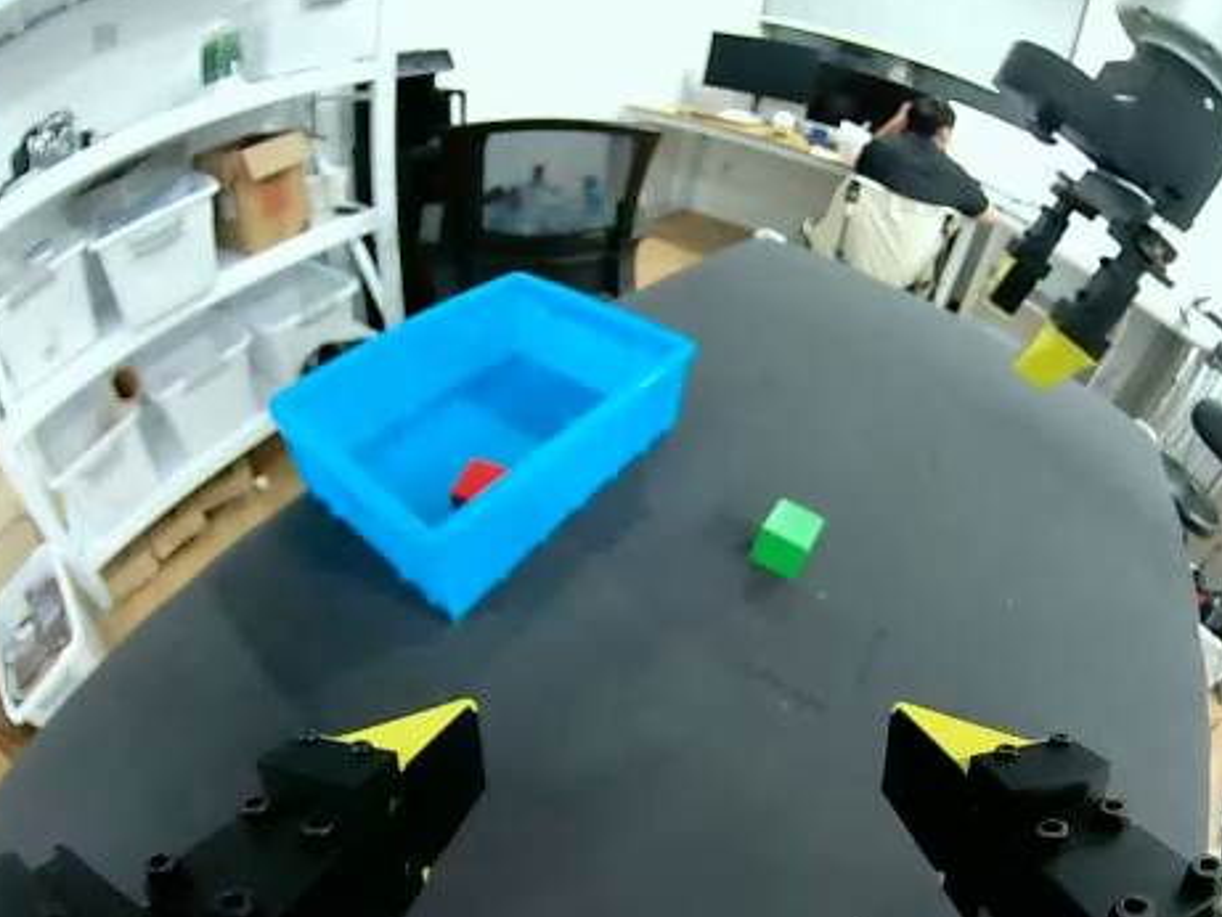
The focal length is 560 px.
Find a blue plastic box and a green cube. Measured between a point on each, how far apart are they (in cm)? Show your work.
Blue plastic box: at (534, 375), depth: about 42.3 cm
Green cube: at (785, 539), depth: about 31.3 cm
Gap in the image plane: about 21.4 cm
Depth gap = 42.3 - 31.3 = 11.0 cm
Straight-line distance = sqrt(gap in the image plane^2 + depth gap^2) = sqrt(21.4^2 + 11.0^2) = 24.1 cm
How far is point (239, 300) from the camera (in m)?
1.079
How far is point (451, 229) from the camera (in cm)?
101.2
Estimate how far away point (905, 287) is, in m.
1.901
